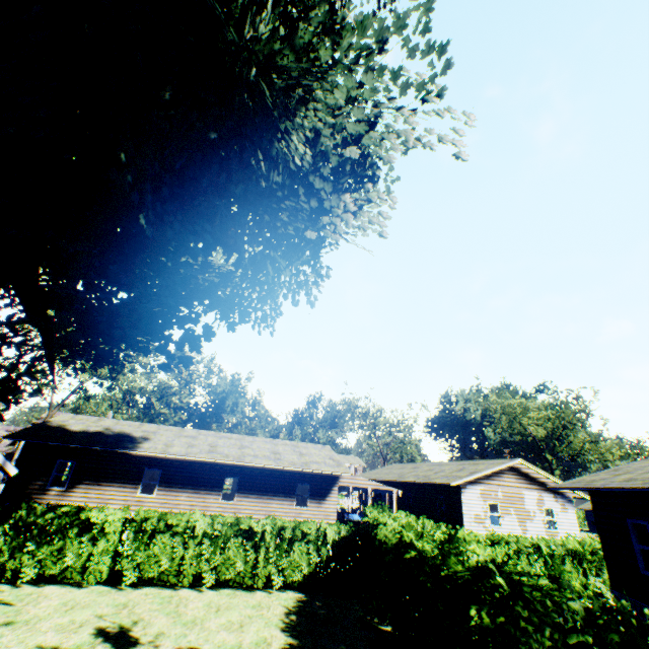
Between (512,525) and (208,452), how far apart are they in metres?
22.4

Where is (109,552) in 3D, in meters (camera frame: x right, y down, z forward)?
(-7.37, 7.79, 11.10)

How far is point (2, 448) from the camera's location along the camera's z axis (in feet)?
180

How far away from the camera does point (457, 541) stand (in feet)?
19.1

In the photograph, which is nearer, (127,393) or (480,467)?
(480,467)

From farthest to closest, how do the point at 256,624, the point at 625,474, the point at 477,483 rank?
the point at 477,483 → the point at 625,474 → the point at 256,624

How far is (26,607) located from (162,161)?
40.6ft

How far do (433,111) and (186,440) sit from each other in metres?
24.5

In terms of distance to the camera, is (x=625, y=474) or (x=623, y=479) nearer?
(x=623, y=479)

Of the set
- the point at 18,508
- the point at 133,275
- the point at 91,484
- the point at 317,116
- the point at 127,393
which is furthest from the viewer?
the point at 127,393

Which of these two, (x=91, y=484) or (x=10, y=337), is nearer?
(x=10, y=337)

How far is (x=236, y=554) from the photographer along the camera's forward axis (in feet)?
39.4

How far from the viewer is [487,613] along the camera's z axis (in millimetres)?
4262

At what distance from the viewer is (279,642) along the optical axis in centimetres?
833

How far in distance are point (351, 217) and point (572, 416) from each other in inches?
2994

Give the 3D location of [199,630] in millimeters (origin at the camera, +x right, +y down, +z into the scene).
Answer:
(-3299, 8053, 8547)

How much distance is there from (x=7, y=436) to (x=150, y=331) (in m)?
13.3

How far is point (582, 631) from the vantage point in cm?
279

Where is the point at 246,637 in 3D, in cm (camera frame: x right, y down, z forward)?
(-201, 812, 842)

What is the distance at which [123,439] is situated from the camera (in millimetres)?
21625

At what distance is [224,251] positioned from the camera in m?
14.1

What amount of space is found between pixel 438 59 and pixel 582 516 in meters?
88.9

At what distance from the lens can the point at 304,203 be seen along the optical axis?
8250 mm
